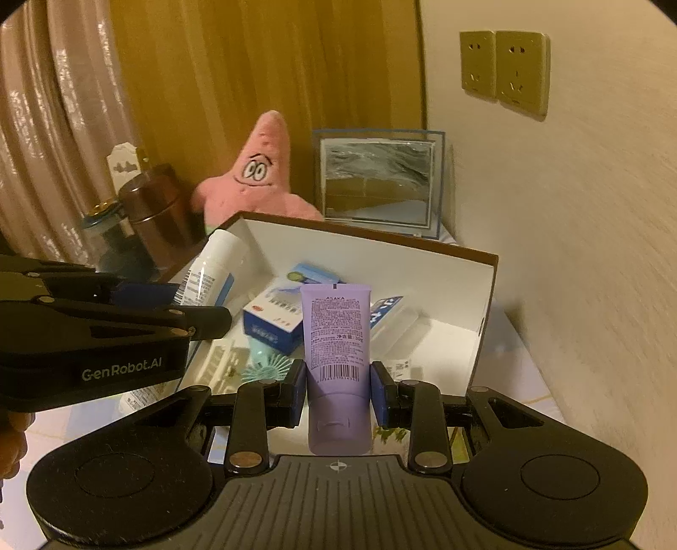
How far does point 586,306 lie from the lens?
222 millimetres

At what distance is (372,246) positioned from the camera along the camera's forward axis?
34.6cm

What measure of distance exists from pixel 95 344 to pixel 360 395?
10.0 cm

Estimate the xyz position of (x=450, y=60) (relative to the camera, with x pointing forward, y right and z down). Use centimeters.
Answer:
(33.9, 16.3, -33.3)

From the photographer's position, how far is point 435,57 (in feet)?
1.24

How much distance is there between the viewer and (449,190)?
0.48 metres

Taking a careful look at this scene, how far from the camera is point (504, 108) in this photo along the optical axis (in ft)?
0.89

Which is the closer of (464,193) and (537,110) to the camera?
(537,110)

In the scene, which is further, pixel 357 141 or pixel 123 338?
pixel 357 141

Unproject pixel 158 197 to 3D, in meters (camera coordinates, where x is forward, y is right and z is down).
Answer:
(0.429, -0.283, -0.153)

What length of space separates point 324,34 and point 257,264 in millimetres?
388

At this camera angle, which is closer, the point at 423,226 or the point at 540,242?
the point at 540,242

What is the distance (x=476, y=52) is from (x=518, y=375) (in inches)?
15.13

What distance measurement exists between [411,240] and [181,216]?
375mm

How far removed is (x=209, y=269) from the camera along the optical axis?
178mm

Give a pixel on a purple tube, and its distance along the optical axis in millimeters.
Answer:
(337, 339), 143 millimeters

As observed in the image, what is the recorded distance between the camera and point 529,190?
0.28 m

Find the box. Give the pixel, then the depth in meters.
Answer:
(423, 271), 0.333 meters

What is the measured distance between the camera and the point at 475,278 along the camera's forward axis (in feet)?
0.99
